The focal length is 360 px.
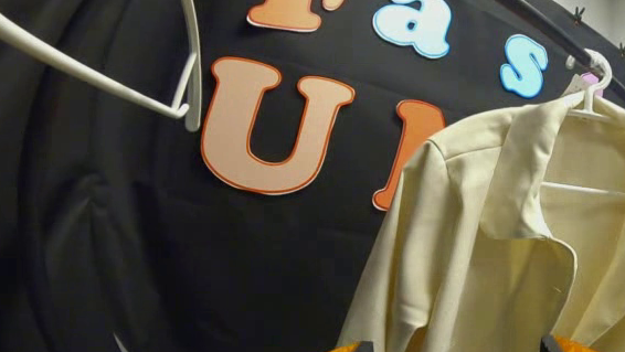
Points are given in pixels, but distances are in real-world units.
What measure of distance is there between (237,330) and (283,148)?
19.53 inches

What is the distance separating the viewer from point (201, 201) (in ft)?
2.544

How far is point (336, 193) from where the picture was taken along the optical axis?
808mm

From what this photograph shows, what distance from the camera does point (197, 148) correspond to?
0.775 meters

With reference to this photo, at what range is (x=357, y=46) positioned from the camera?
814 mm

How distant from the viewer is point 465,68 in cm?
83.9

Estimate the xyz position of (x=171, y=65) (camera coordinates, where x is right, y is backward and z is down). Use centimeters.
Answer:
(-36.2, -76.4, -28.1)

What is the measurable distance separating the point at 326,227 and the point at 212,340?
442 mm

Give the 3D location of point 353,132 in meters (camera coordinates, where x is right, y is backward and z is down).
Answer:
(0.094, -0.816, -0.113)

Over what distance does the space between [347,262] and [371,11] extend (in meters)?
0.705

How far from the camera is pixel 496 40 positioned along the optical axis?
0.840m

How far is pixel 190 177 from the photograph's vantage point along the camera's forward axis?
2.539ft

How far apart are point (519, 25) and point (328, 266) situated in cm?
94.2

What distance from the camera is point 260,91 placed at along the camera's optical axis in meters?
0.786

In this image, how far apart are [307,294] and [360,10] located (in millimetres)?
790

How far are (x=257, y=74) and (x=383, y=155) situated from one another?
0.369 meters

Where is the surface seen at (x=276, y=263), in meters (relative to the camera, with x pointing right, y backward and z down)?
(-0.092, -0.788, 0.218)

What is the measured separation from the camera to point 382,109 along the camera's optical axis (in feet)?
2.704
